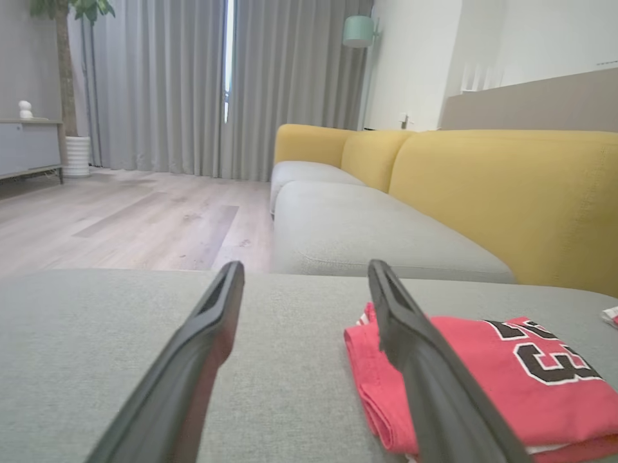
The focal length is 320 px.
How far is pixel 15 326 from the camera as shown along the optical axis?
29.5 cm

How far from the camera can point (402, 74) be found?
2.442 meters

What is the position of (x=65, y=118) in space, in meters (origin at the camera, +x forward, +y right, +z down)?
(2.702, -2.136, -0.997)

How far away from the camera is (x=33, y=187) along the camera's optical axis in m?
2.270

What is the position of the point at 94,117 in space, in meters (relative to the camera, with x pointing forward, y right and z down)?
(3.306, -2.290, -1.223)

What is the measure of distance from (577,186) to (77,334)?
913mm

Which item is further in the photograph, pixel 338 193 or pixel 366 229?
pixel 338 193

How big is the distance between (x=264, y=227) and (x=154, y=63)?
252.2 cm

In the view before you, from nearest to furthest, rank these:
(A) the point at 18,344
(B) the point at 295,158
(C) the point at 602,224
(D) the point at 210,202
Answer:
(A) the point at 18,344 < (C) the point at 602,224 < (D) the point at 210,202 < (B) the point at 295,158

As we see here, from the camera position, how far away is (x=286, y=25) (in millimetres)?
3303

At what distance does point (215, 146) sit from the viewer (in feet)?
11.643

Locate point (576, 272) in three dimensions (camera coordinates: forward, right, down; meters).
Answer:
(0.689, 0.600, 0.091)

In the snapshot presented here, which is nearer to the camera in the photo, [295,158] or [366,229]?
[366,229]

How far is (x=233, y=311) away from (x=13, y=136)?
2.705 metres

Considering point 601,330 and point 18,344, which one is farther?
point 601,330

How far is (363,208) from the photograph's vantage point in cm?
103.6

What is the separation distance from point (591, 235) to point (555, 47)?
4.037 ft

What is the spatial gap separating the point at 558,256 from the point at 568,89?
696 millimetres

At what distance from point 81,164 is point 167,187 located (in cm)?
80.4

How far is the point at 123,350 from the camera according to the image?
273mm

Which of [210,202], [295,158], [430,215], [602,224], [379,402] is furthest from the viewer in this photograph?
[295,158]

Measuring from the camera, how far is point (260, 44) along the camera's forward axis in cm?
332.3

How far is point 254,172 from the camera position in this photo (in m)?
3.674
